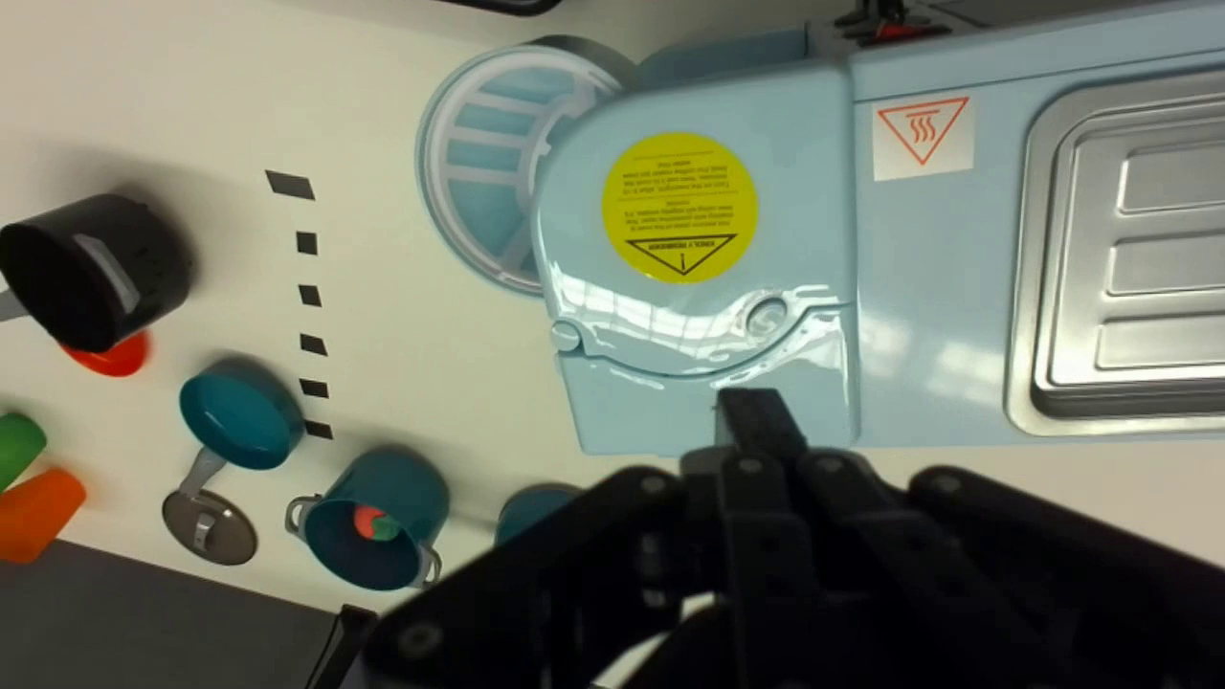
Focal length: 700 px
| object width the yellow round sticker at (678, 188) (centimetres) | 6 |
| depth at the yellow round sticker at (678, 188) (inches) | 11 |
